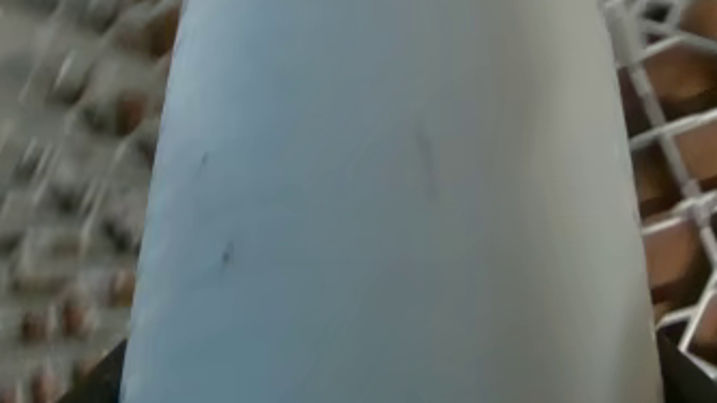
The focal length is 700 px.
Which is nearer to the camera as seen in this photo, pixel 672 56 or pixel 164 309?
pixel 164 309

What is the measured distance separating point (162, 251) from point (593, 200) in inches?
1.94

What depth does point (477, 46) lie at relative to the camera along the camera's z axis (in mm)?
77

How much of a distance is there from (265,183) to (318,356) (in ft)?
0.062

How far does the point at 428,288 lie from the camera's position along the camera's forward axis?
0.220ft

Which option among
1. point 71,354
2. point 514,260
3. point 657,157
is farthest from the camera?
point 71,354

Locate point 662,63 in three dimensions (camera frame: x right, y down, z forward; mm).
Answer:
(136, -62, 300)

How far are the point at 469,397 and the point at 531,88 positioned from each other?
1.35 inches

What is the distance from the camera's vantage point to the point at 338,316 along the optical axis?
67 mm

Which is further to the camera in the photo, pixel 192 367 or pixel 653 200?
pixel 653 200

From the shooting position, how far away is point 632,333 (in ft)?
0.246

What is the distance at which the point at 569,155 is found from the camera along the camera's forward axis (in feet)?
0.253

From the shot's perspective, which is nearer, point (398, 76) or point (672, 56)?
point (398, 76)

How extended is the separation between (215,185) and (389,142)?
0.79 inches

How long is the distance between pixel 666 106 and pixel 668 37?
0.030 meters

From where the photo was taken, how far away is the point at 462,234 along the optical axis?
69 mm

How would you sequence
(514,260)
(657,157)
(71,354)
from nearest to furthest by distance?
(514,260) → (657,157) → (71,354)

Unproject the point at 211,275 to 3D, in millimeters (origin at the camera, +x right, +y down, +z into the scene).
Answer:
(-15, 7, 73)

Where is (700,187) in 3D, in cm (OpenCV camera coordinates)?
(14.7, -0.6, 29.1)

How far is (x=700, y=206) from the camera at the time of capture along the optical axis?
28.4 centimetres

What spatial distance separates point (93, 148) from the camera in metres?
0.439

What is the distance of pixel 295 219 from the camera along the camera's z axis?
7.1 centimetres
